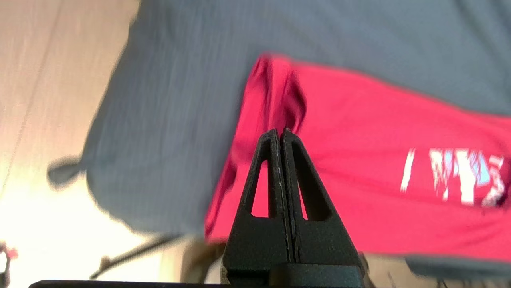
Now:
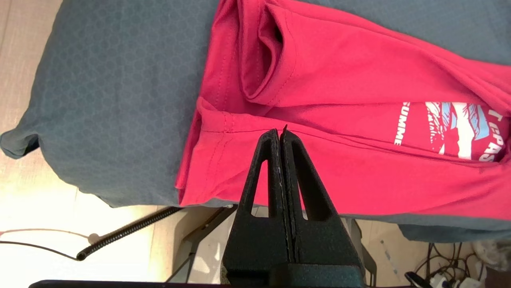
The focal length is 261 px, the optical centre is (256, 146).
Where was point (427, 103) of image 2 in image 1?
[431, 151]
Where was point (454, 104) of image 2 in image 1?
[456, 152]
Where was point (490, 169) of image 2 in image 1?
[492, 212]
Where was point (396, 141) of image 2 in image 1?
[402, 186]
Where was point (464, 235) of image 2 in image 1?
[472, 274]
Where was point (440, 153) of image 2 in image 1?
[444, 198]
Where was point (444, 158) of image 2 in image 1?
[447, 202]
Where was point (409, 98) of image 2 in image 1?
[415, 146]
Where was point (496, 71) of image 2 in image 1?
[494, 122]
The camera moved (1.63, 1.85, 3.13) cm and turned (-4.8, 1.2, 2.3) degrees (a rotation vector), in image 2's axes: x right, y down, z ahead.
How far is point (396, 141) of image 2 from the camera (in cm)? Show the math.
Same point in image 1: (402, 186)
Lens distortion: small
With the camera's turn undone = (402, 186) rotated by (4.8, -1.2, -2.3) degrees = (395, 158)
Disparity in y = 158 - 141 = 17 px
Pixels from centre = 158 - 146 = 12 px
Depth = (focal length · move down - pixels from centre · move ahead) / disparity = (261 · 1.85 - 12 · 3.13) / 17 = (482.85 - 37.56) / 17 = 445.29 / 17 = 26.2 cm
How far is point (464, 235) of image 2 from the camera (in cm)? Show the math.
Same point in image 1: (472, 274)
Lens distortion: small
With the camera's turn undone = (472, 274) rotated by (4.8, -1.2, -2.3) degrees = (460, 238)
Disparity in x = 460 - 464 = -4 px, too small to triangulate
Estimated depth ≈ 49.5 cm
